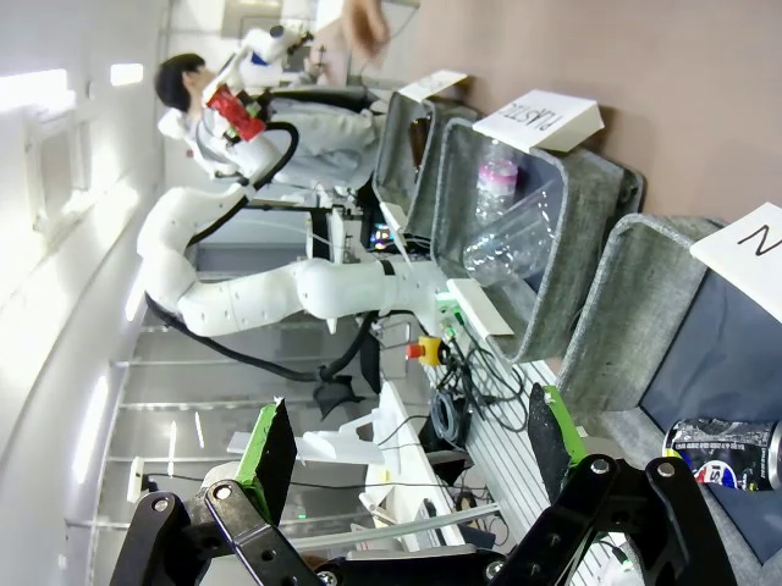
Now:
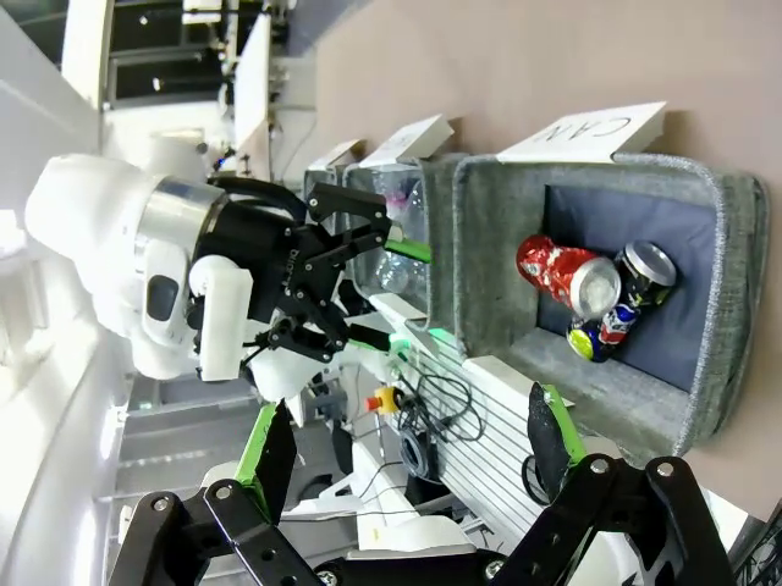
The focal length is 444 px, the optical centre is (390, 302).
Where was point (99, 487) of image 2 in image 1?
[118, 350]
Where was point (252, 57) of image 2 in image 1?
out of view
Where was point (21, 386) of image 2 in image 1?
[51, 251]
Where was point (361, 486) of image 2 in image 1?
[383, 427]
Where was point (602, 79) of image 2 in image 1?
out of view
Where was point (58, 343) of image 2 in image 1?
[97, 204]
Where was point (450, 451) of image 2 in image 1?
[485, 428]
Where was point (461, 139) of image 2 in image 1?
[607, 137]
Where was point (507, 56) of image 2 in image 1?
[704, 67]
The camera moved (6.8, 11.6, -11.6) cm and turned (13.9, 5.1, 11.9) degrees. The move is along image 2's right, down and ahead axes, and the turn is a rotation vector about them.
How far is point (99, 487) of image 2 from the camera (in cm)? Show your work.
Same point in image 1: (118, 350)
Lens distortion: too large to triangulate
Depth by eye: about 315.0 cm
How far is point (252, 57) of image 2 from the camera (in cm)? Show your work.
Same point in image 1: out of view, so can't triangulate
Depth by eye: about 202.5 cm
